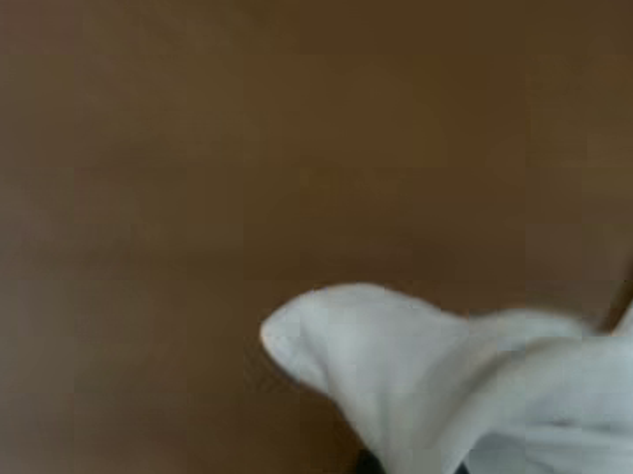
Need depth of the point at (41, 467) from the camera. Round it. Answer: From where the picture was taken, the point at (41, 467) is about 0.15 m away.
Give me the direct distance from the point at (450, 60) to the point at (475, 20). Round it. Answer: Measured in 3D, the distance from the point at (450, 60) to the point at (475, 20) is 0.03 m.
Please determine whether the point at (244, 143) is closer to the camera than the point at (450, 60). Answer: Yes
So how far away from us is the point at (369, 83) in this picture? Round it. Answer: The estimated depth of the point at (369, 83) from the camera is 0.22 m.
